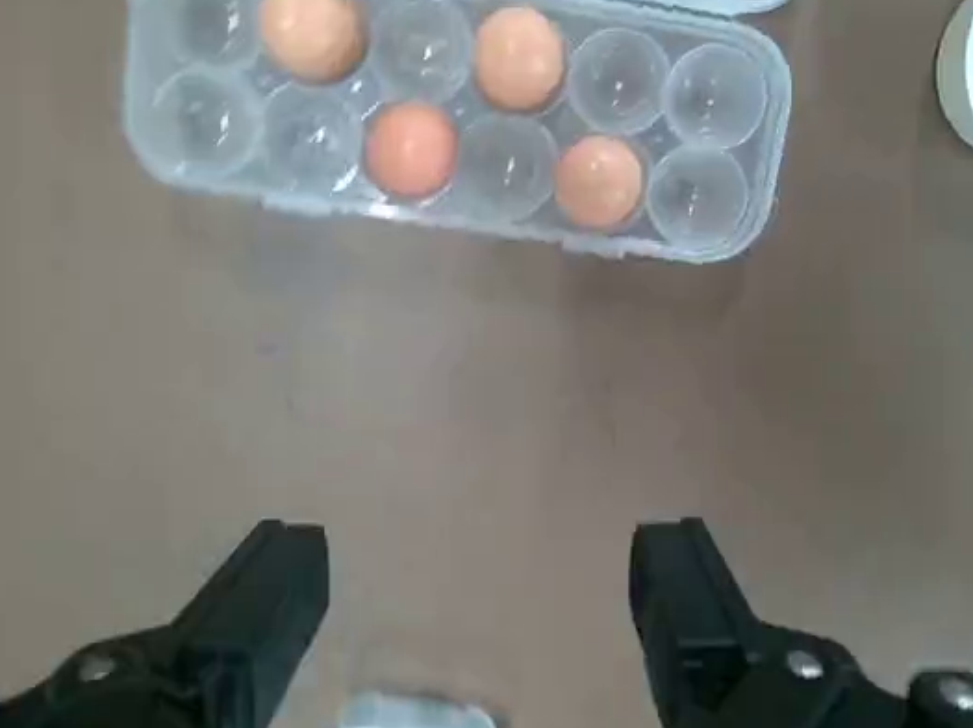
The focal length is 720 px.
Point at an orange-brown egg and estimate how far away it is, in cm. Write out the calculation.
Position in the image: (410, 149)
Edge pixels: (411, 102), (411, 197)
Span in the image = 197 - 102 = 95 px
Physical span: about 4.3 cm
Distance = focal length * physical span / span in the image = 720 * 4.3 / 95 = 32.6 cm
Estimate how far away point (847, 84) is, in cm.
36.7
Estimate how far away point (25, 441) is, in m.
0.390
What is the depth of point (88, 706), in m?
0.081
